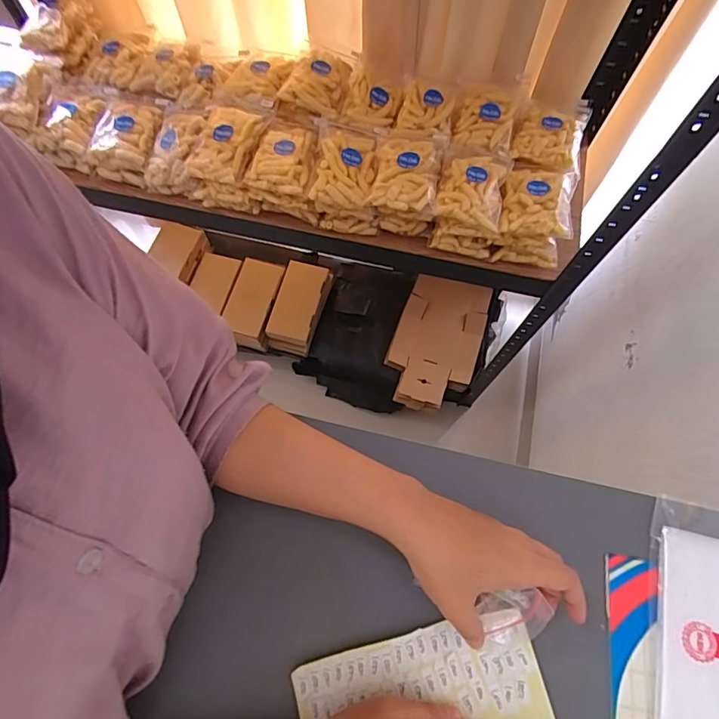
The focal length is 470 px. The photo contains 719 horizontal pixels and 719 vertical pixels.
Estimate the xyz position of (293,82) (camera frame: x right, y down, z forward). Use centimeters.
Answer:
(-9.5, -39.8, 67.3)

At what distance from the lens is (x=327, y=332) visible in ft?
4.035

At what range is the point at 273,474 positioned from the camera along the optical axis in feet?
1.061

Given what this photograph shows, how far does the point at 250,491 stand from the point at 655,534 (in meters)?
0.302

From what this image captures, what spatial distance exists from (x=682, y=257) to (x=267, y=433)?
69.7cm

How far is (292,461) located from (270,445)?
0.020 m

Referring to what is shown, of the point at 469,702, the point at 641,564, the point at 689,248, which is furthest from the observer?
the point at 689,248

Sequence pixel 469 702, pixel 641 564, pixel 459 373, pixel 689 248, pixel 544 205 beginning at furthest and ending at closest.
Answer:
pixel 459 373, pixel 689 248, pixel 544 205, pixel 641 564, pixel 469 702

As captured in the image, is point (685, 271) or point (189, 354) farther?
point (685, 271)

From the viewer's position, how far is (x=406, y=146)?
642 mm

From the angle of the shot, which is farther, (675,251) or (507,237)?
(675,251)

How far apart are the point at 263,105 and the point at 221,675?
26.56 inches

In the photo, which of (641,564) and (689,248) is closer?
(641,564)

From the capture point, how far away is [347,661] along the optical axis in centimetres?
31.8

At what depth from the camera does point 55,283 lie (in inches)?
8.57

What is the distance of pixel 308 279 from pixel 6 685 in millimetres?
1072

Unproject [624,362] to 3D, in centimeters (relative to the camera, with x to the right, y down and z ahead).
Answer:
(45.3, 0.5, 79.9)

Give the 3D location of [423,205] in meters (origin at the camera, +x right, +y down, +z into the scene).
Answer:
(0.082, -0.198, 0.602)

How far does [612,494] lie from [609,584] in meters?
0.065

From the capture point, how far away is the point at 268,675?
31.5 cm

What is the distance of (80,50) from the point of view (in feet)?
2.498

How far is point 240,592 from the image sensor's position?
332 mm

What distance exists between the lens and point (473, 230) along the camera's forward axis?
0.624m
